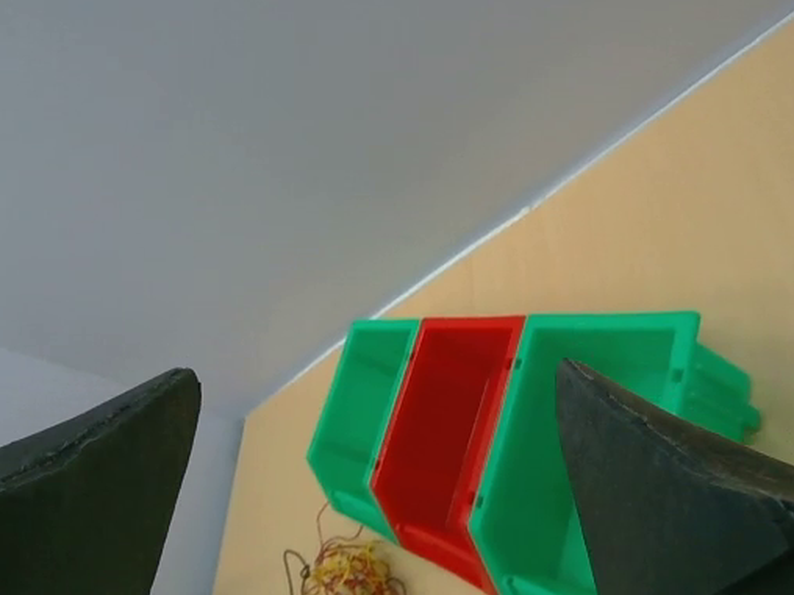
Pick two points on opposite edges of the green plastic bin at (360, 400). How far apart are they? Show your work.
Actual size ≈ 17.8 cm
Edges: (349, 516), (370, 320)
Apparent size = √((370 − 349)² + (516 − 320)²) = 197 px
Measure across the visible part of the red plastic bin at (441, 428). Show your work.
Actual size ≈ 17.7 cm
Edges: (432, 561), (456, 318)
Apparent size = √((456 − 432)² + (561 − 318)²) = 244 px
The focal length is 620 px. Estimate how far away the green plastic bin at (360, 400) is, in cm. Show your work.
Distance = focal length × actual size ÷ apparent size = 620 × 17.8 ÷ 197 = 56.0 cm
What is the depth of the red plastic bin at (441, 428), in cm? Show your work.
Distance = focal length × actual size ÷ apparent size = 620 × 17.7 ÷ 244 = 45.0 cm
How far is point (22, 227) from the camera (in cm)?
63.5
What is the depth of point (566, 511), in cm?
40.2
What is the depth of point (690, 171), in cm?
45.0
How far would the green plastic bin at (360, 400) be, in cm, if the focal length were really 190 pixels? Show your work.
Distance = focal length × actual size ÷ apparent size = 190 × 17.8 ÷ 197 = 17.2 cm
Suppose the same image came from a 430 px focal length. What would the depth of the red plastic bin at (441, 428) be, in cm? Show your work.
Distance = focal length × actual size ÷ apparent size = 430 × 17.7 ÷ 244 = 31.2 cm
